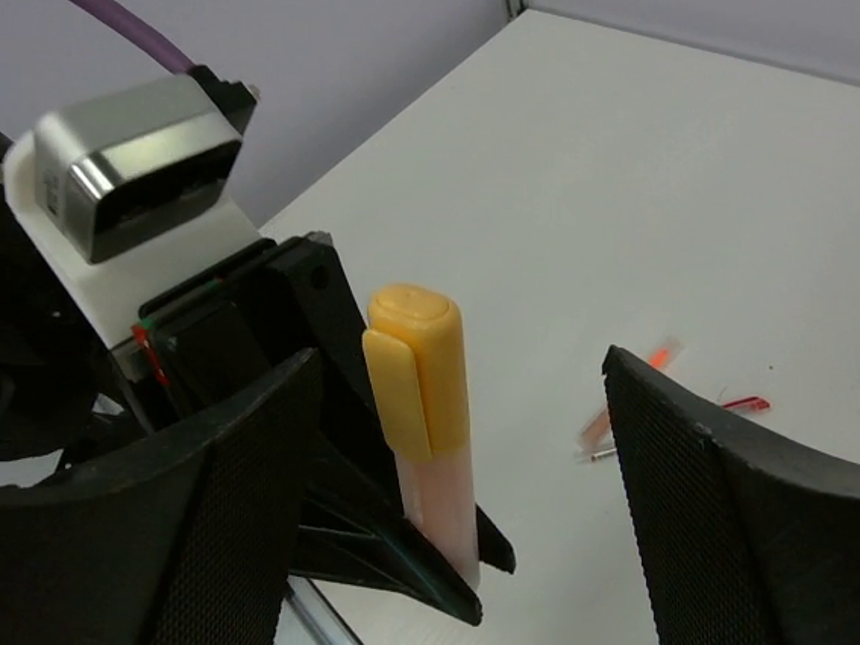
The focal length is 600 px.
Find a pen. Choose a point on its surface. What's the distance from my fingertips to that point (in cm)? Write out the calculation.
Where the fingertips would meet: pixel (461, 365), depth: about 14.9 cm
Pen: pixel (413, 337), depth: about 12.7 cm
Ahead = object depth - fingertip depth = 12.7 - 14.9 = -2.2 cm
Right of the fingertips: about -1.0 cm
Down from the fingertips: about -0.9 cm
Distance = sqrt(ahead^2 + right^2 + down^2) = sqrt((-2.2)^2 + (-1.0)^2 + (-0.9)^2) = 2.6 cm
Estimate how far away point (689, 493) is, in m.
0.094
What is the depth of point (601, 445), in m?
0.449
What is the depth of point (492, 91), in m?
0.759
